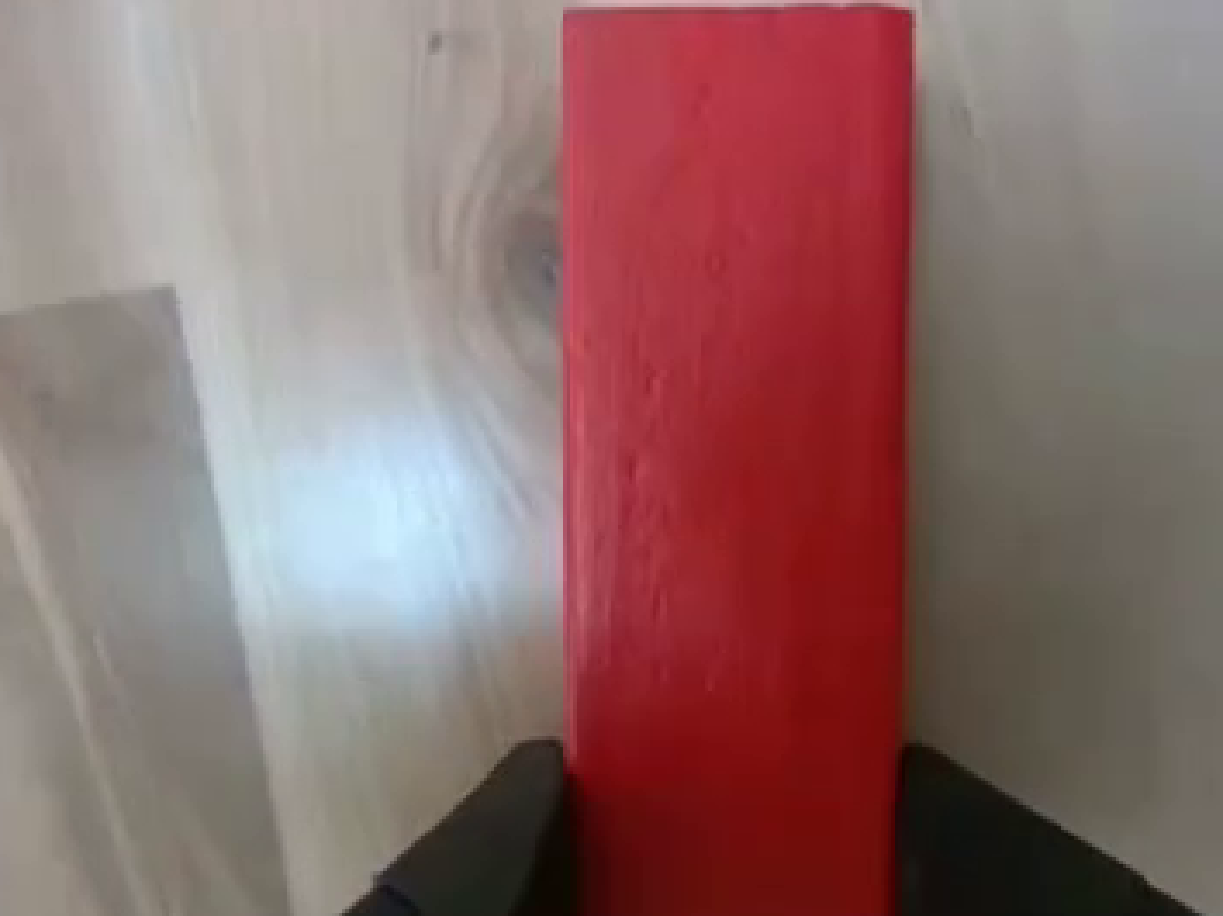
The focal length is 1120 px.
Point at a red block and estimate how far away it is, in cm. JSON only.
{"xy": [737, 492], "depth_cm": 9.2}
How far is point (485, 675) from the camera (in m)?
0.108
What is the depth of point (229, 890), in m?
0.112
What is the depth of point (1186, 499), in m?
0.103
